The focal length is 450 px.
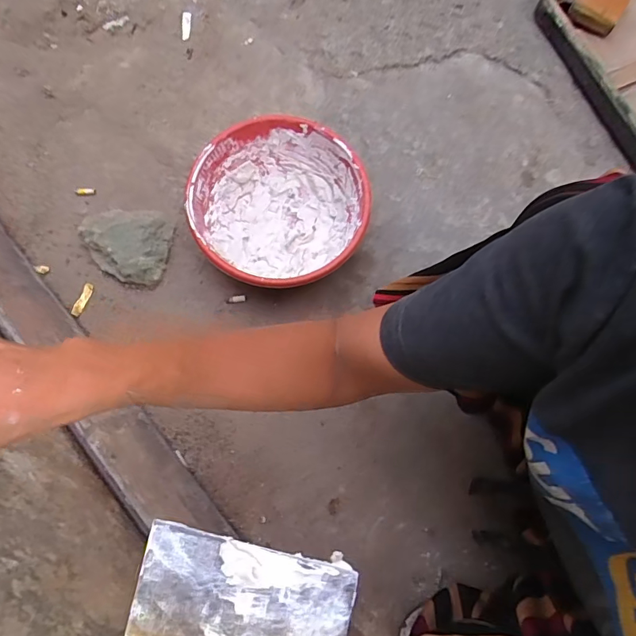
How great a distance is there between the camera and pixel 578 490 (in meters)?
0.269

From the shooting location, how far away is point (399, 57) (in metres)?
0.831

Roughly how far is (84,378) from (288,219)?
21.01 inches

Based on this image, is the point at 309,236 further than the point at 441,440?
Yes

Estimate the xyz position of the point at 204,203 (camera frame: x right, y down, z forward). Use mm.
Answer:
(-174, -175, 685)

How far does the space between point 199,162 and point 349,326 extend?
16.65 inches

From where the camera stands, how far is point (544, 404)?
264 millimetres

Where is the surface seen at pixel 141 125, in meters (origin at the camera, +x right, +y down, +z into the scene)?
(-0.308, -0.336, 0.782)

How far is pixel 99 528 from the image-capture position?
1.646 feet

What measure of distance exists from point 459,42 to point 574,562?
2.846 ft

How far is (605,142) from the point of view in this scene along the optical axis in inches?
31.04

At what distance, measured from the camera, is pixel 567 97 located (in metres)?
0.811

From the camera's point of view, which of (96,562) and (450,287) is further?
(96,562)

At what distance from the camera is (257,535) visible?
2.036ft

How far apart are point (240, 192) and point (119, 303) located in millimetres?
260

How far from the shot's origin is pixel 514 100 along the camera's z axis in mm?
820

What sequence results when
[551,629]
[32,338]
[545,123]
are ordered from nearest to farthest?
[551,629]
[32,338]
[545,123]

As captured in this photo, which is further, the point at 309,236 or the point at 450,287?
the point at 309,236

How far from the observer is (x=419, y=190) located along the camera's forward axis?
0.763m

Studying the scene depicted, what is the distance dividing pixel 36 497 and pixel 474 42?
986 millimetres

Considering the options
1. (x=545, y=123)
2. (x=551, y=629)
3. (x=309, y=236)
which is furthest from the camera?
(x=545, y=123)

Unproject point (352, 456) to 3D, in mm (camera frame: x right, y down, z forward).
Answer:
(50, 201, 651)

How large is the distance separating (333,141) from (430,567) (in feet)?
2.054
